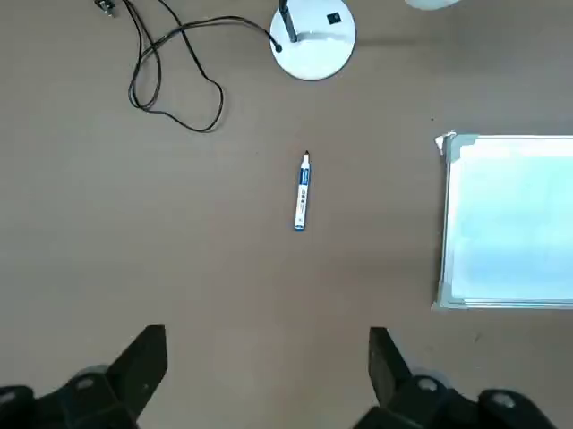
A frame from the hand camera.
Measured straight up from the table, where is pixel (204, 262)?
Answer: It's 0 millimetres up.
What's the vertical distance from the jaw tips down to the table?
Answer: I'd estimate 450 millimetres.
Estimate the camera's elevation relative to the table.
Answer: The camera is at 599 millimetres.
